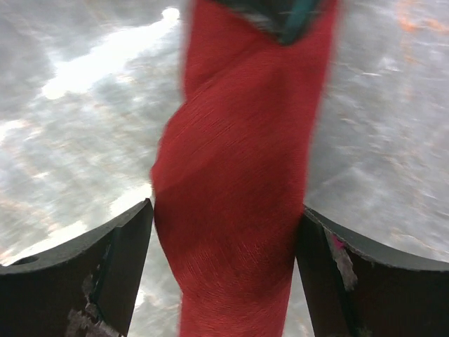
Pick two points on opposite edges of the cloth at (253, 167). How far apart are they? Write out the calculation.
Physical size ≈ 7.3 cm
Edge pixels: (158, 151), (306, 176)
Size in the image = √((306 - 158)² + (176 - 151)²) = 150 px
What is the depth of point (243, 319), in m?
0.133
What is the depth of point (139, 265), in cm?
12.7
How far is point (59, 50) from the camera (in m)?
0.141
